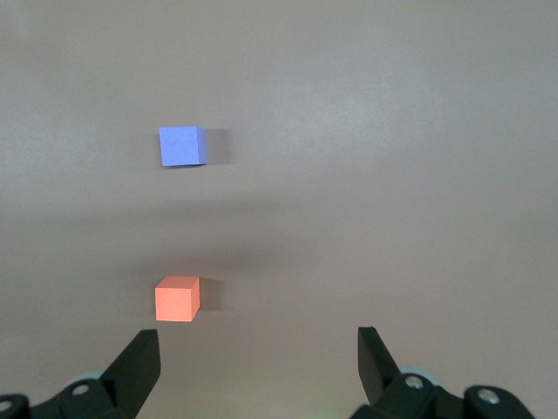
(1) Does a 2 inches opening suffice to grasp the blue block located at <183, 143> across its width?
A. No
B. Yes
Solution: A.
